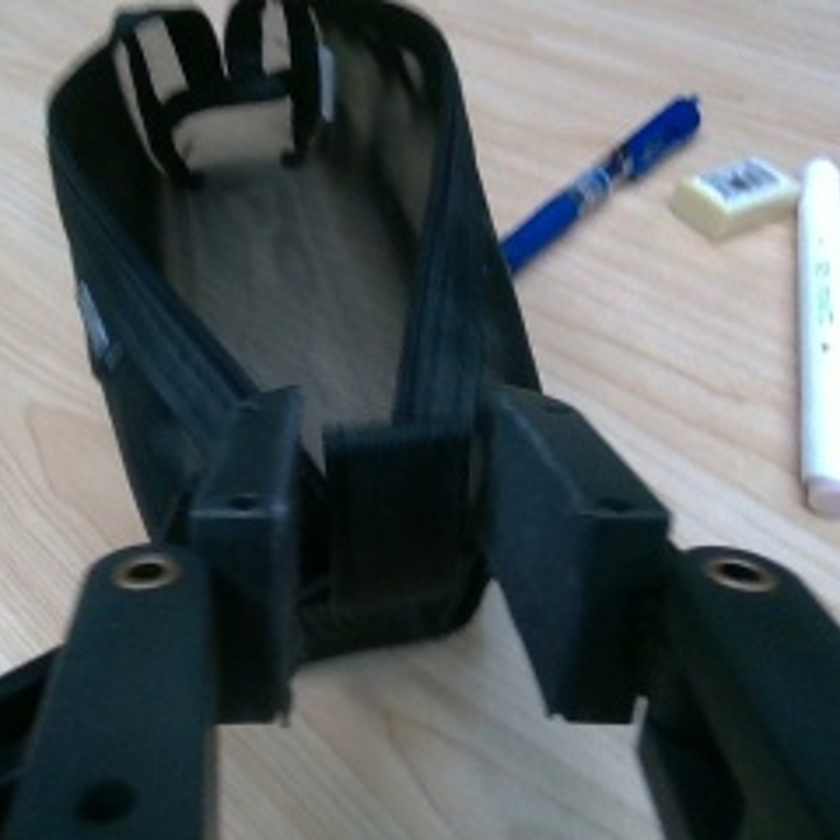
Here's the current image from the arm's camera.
<question>Using the eraser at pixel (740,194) as the origin, is the white pen at pixel (834,481) up or down along the image's vertical axis?</question>
<answer>Down.</answer>
<question>Measured from the camera's view, what's the offset of the blue pen at pixel (670,131) from the eraser at pixel (740,194) in left/right, up/down and forward/back?</question>
<answer>Left: 0.7 cm / up: 3.3 cm / forward: 3.4 cm.</answer>
<question>which direction in depth does the blue pen at pixel (670,131) travel to get to the white pen at pixel (834,481): farther from the camera or closer to it?</question>
<answer>Closer.</answer>
